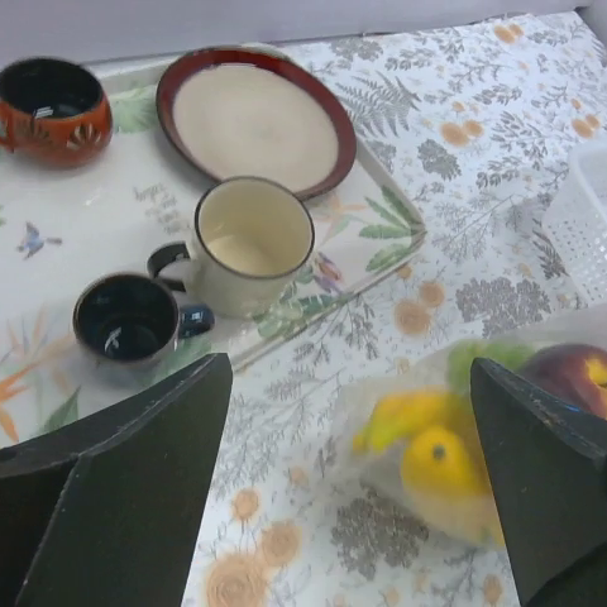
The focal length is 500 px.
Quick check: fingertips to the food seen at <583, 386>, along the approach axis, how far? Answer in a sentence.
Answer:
Depth-wise, along the approach, the food seen at <583, 386> lies in front of the fingers by 0.05 m.
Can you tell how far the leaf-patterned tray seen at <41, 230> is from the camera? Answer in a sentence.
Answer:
Relative to the camera, the leaf-patterned tray sits at a depth of 0.40 m.
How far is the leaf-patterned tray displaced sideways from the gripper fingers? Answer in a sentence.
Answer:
The left-right offset of the leaf-patterned tray with respect to the end effector is 0.25 m left.
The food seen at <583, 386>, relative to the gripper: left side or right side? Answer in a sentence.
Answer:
The food seen at <583, 386> is positioned to the gripper's right.
